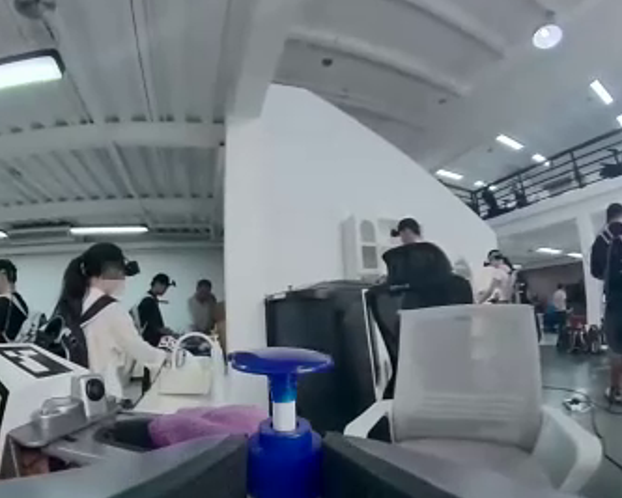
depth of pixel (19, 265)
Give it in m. Depth: 3.162m.
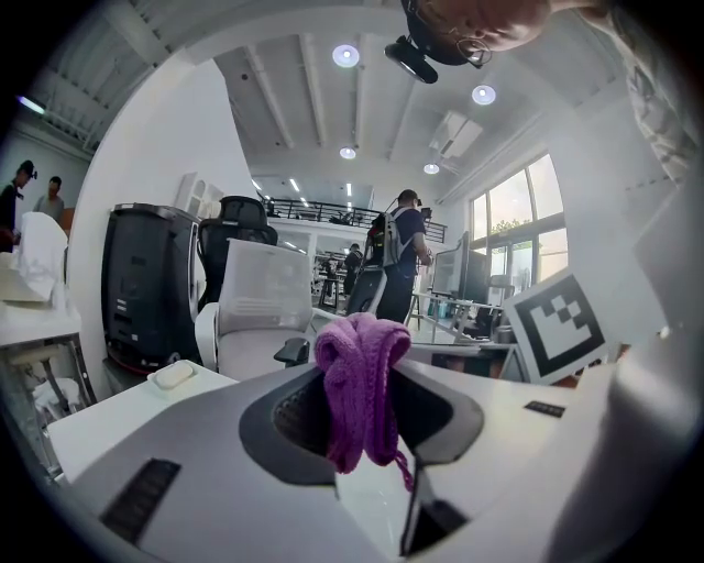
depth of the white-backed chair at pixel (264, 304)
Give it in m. Depth: 0.771m.
